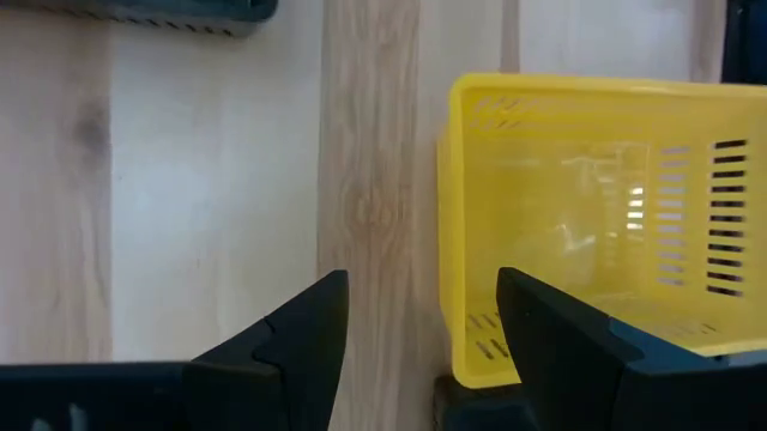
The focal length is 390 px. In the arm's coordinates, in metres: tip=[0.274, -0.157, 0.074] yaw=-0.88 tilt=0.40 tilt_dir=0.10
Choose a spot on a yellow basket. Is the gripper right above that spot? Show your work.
Yellow basket: at (603, 171)
Where the gripper would land: (368, 254)
Offset right in the image: about 0.134 m
Offset up in the image: about 0.044 m
Image right, in the arm's axes = (cos(yaw), sin(yaw)) = (cos(-0.88), sin(-0.88)) = (0.637, -0.771)
Image up, in the arm's axes = (-sin(yaw), cos(yaw)) = (0.771, 0.637)
Move = offset right * image right + offset up * image up = 0.134 * (0.637, -0.771) + 0.044 * (0.771, 0.637) = (0.119, -0.075) m
Goal = tip + move = (0.274, -0.157) + (0.119, -0.075) = (0.393, -0.232) m
Distance to move = sqrt(0.119^2 + (-0.075)^2) = 0.141 m
Lined up (within 0.02 m)? 0.141 >= 0.02, so no
